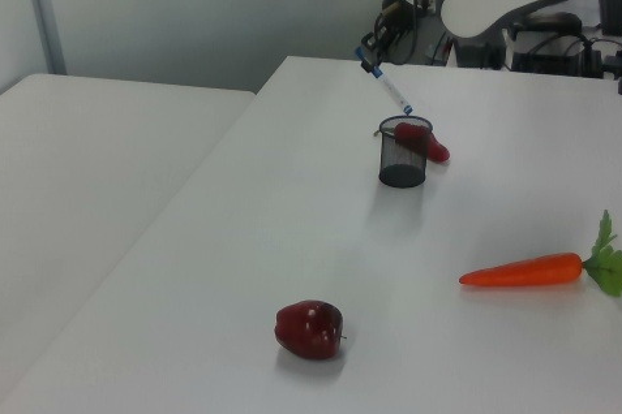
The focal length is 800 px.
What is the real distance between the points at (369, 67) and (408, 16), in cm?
14.7
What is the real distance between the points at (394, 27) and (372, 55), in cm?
5.6
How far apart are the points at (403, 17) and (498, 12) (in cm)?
21.4
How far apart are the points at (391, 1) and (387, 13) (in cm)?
2.1
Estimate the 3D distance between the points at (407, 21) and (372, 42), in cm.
6.2
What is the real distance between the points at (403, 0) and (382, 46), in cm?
9.5
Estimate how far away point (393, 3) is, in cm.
120.8
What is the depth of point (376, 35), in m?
1.250
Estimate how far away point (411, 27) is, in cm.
123.2
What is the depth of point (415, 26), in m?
1.232
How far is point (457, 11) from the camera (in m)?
1.043
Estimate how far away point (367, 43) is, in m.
1.254
